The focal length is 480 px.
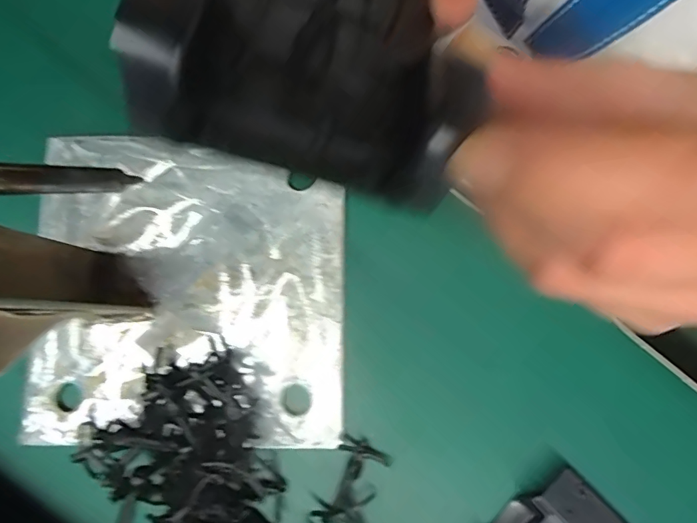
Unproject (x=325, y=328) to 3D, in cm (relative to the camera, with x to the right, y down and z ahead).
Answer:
(-1.4, 4.1, 29.5)

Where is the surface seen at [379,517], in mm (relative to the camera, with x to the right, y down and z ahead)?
(18, 152, 285)

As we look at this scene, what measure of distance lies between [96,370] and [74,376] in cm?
1.5

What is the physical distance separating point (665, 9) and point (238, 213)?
0.796 ft

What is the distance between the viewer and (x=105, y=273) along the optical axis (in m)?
0.292

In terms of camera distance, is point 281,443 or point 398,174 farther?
point 281,443

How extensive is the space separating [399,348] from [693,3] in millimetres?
226

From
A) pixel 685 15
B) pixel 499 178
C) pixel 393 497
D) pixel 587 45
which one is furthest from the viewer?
pixel 393 497

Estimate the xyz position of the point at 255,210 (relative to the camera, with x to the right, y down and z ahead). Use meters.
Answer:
(-0.061, -0.033, 0.307)

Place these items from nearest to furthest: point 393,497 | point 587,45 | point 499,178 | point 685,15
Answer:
point 499,178 < point 685,15 < point 587,45 < point 393,497

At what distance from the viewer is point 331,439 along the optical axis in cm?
28.6

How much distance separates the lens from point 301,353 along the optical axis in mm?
291

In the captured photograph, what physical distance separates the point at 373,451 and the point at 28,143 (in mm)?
901

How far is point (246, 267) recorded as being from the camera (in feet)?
0.988

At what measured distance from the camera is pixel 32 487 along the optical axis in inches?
15.01

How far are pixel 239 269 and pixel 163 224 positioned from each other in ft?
0.190

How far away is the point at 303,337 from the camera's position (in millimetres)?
294

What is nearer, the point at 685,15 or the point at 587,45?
the point at 685,15

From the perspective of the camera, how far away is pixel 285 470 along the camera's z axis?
29.1 centimetres

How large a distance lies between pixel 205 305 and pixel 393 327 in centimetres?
12.2

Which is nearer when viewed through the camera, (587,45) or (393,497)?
(587,45)

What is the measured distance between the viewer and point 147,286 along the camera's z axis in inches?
11.63

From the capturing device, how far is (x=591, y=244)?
11.7 cm
